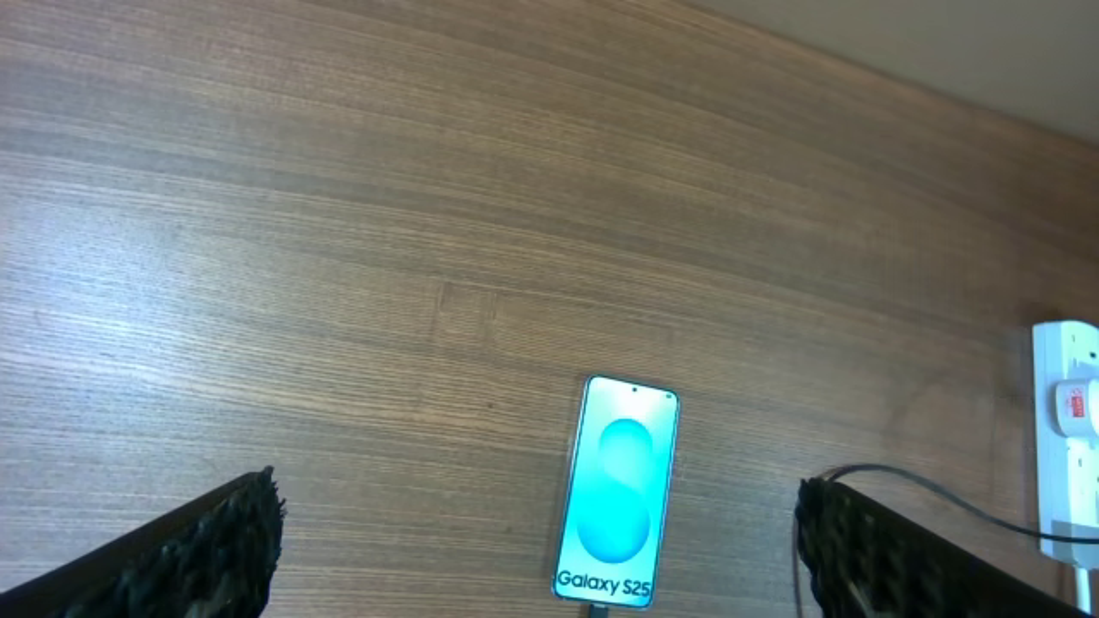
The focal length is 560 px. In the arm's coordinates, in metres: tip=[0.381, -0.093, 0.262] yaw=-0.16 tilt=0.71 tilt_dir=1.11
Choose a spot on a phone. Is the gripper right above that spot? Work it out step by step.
Phone: pixel (620, 478)
Spot straight below the gripper: (440, 453)
Offset right in the image ≈ 0.120 m
Offset up in the image ≈ -0.017 m
Image right, in the arm's axes = (cos(yaw), sin(yaw)) = (cos(-0.16), sin(-0.16)) = (0.987, -0.159)
Image up, in the arm's axes = (-sin(yaw), cos(yaw)) = (0.159, 0.987)
Move = offset right × image right + offset up × image up = 0.120 × (0.987, -0.159) + (-0.017) × (0.159, 0.987) = (0.116, -0.036) m
New position = tip + move = (0.381, -0.093) + (0.116, -0.036) = (0.497, -0.129) m
Length of the move = √(0.116² + (-0.036)²) = 0.121 m
Lined up (within 0.02 m)? 0.121 ≥ 0.02, so no
